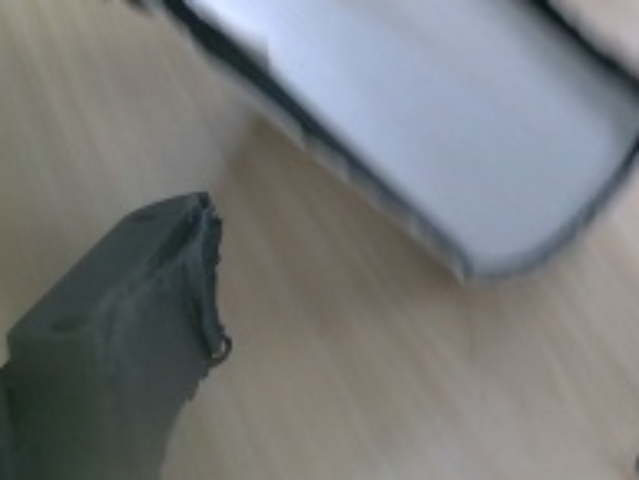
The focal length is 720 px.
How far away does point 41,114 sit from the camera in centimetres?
30.6

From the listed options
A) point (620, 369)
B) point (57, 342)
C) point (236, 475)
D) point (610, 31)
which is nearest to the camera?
point (57, 342)

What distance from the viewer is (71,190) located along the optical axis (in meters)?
0.290

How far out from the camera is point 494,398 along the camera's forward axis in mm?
265

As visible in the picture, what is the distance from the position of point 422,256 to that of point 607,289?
0.265 ft

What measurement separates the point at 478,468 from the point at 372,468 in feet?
0.123

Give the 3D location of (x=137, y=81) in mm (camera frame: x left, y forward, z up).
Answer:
(79, 321, 70)

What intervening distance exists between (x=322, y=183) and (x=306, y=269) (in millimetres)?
42

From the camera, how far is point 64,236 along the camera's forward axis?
0.279 metres

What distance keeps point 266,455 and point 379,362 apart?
0.052 m

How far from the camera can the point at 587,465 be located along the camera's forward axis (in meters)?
0.256

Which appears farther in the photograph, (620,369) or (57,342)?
(620,369)

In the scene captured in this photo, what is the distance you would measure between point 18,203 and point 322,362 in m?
0.130

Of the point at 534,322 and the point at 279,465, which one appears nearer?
the point at 279,465

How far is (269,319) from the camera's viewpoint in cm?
27.1

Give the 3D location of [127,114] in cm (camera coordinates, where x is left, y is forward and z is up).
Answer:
(8.0, 31.2, 5.4)

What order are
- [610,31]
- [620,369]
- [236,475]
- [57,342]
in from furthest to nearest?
[610,31] → [620,369] → [236,475] → [57,342]

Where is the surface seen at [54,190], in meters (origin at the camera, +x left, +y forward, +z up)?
(0.101, 0.289, 0.020)

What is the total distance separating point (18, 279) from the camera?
0.879 ft

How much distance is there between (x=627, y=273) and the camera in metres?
0.300

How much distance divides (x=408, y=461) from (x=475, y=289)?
75 mm

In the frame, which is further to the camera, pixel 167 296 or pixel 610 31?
pixel 610 31

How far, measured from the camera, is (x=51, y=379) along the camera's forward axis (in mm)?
68
